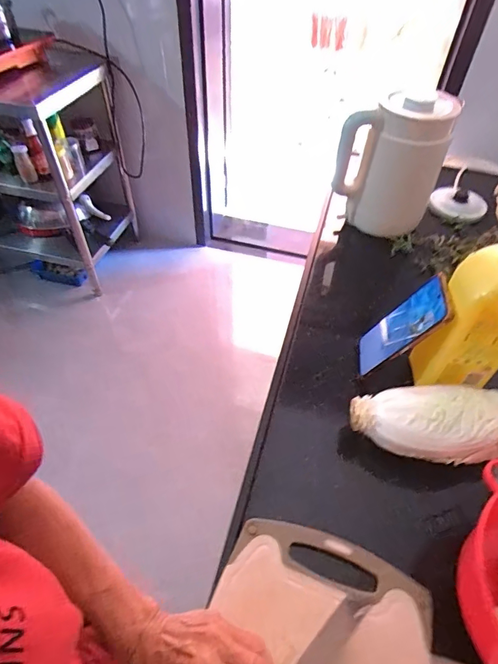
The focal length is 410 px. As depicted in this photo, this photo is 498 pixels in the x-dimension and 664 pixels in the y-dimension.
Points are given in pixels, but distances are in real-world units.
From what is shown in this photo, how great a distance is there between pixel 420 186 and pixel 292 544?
2.061 ft

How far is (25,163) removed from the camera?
4.706ft

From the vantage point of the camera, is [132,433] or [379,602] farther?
[132,433]

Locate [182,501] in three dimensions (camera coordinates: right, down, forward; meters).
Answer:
(-0.219, 0.560, 1.364)

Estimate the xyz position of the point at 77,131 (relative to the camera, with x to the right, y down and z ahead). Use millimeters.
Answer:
(-632, -737, 1519)

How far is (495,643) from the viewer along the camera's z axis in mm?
369

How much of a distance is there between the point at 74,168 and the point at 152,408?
38.23 inches

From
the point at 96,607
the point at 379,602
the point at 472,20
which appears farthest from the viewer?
the point at 472,20

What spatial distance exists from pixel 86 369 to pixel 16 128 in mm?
915

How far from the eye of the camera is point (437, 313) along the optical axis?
18.96 inches

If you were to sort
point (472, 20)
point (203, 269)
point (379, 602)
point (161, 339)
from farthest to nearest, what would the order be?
point (203, 269) > point (161, 339) > point (472, 20) > point (379, 602)

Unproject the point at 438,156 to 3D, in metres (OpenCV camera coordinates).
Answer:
(0.322, -0.298, 0.701)

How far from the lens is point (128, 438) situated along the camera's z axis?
1503 mm

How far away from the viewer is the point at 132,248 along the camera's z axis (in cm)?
207.9

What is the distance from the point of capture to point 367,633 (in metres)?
0.390

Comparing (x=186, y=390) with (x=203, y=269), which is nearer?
(x=186, y=390)

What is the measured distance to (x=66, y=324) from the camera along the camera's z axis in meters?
1.838

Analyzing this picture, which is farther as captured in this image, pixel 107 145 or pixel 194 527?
pixel 107 145

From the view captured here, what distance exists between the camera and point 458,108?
0.676 m

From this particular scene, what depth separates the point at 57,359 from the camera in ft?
5.746

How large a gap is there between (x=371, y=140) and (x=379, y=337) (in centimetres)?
35.4

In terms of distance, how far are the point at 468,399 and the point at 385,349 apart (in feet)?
0.391

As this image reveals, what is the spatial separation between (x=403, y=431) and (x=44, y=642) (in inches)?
14.89
